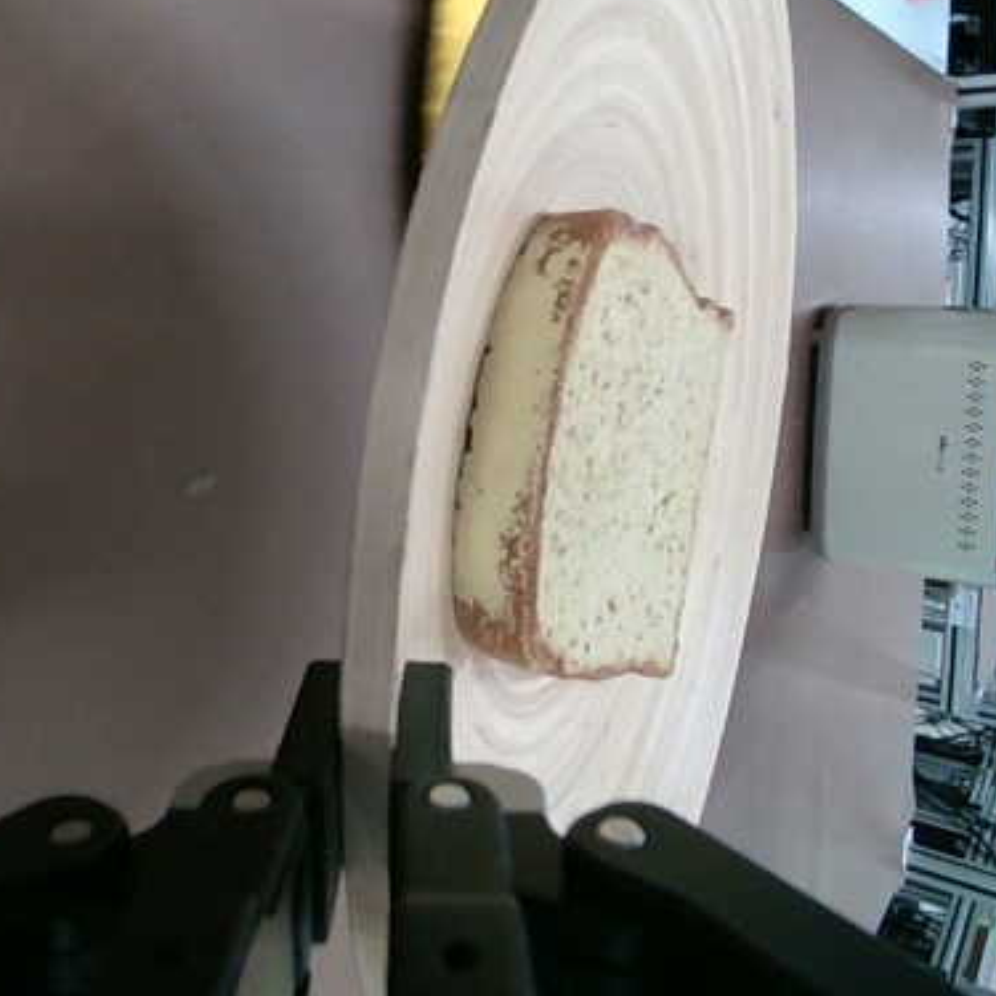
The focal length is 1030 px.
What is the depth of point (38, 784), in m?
0.316
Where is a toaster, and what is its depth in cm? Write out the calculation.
Location: (928, 426)
Endpoints: (919, 573), (932, 308)
Apparent size = √((932 - 919)² + (573 - 308)²) = 265 px
True size ≈ 24.0 cm
Distance = focal length · true size / apparent size = 1030 · 24.0 / 265 = 93.3 cm
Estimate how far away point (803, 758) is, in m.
1.047
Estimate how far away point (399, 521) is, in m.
0.136
